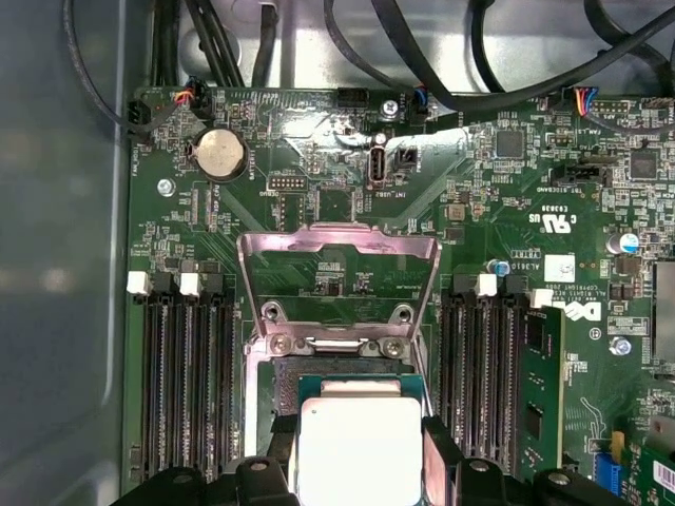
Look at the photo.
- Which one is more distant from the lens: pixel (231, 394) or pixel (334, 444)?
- Pixel (231, 394)
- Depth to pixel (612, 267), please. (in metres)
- 0.177 m
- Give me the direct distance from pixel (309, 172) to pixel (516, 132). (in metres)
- 0.090 m
